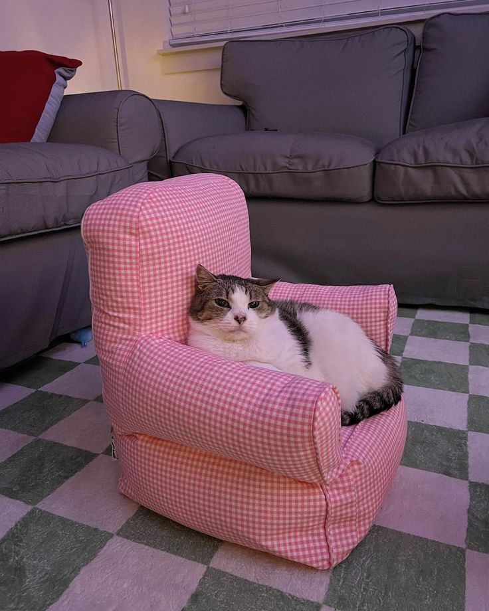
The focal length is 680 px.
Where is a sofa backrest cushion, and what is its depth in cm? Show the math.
Pixel: (323, 82)
Opposite edges: (221, 81), (408, 84)
Apparent size = √((408 − 221)² + (84 − 81)²) = 187 px
True size ≈ 62.1 cm
Distance = focal length × true size ÷ apparent size = 680 × 62.1 ÷ 187 = 225.8 cm
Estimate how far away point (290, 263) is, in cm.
199.6
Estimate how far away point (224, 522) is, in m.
1.09
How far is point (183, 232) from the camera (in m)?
1.18
